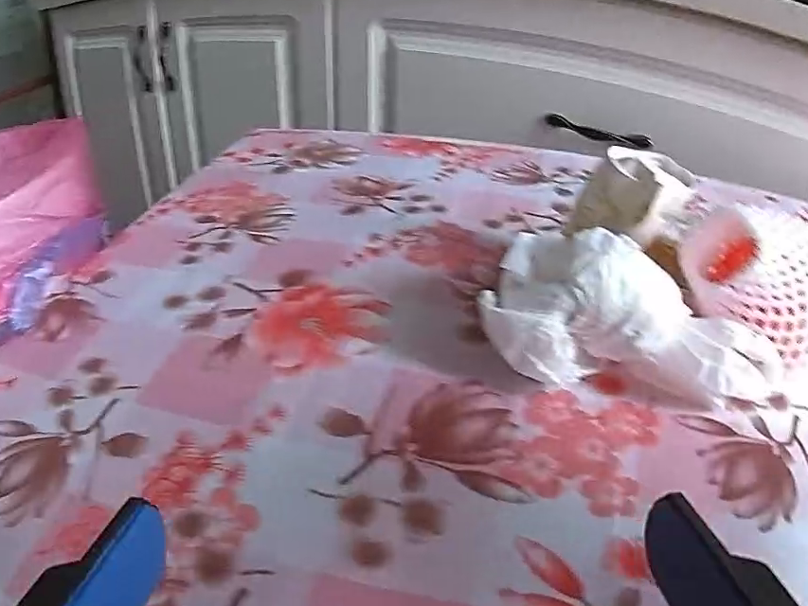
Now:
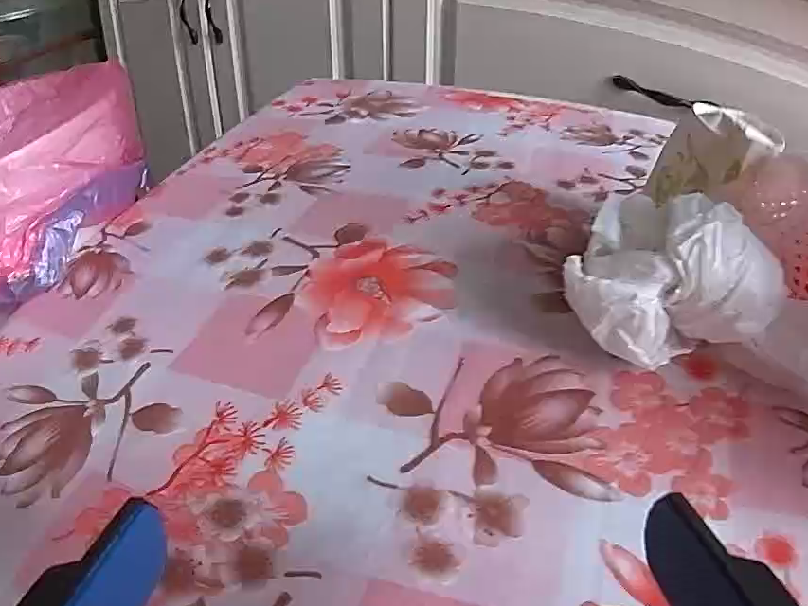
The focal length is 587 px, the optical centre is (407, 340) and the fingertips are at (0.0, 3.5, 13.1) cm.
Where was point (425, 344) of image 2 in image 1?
[360, 373]
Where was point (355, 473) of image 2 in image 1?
[300, 487]
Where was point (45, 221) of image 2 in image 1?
[18, 270]
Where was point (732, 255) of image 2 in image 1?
[628, 282]
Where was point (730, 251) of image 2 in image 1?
[626, 279]
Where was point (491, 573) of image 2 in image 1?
[419, 566]
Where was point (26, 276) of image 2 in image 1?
[2, 321]
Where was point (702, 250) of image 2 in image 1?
[599, 279]
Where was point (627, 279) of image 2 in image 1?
[533, 308]
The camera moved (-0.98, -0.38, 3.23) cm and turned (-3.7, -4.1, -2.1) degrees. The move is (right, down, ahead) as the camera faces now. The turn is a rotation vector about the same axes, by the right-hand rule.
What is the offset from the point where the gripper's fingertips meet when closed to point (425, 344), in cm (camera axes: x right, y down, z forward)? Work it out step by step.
In image 1: (360, 373)
Lens distortion: small
With the camera's turn undone = (360, 373) rotated by (3.7, 4.1, 2.1) degrees = (402, 334)
Shift in x = 402 - 425 = -23 px
Pixels from centre = 402 - 407 = -5 px
Depth = (focal length * move right - pixels from centre * move ahead) / shift = (587 * (-0.98) - (-5) * 3.23) / (-23) = (-575.26 - (-16.15)) / (-23) = -559.11 / (-23) = 24.3 cm
Right of the camera = (x - centre x) * depth / focal length = (425 - 407) * 24.3 / 587 = 0.7 cm
Down from the camera = (y - centre y) * depth / focal length = (344 - 340) * 24.3 / 587 = 0.2 cm
Offset = (right, down, depth) - fingertips = (0.7, 0.2, 24.3) - (0.0, 3.5, 13.1) = (0.7, -3.3, 11.2) cm
Would closing now pinch that exact spot? no
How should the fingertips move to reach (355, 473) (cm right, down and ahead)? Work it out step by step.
In image 1: (300, 487)
Lens distortion: too large to triangulate
Depth: about 19.6 cm
Right of the camera: about -1.8 cm
Down from the camera: about 4.6 cm
Offset = (right, down, depth) - fingertips = (-1.8, 4.6, 19.6) - (0.0, 3.5, 13.1) = (-1.8, 1.1, 6.5) cm
Would closing now pinch that exact spot? no
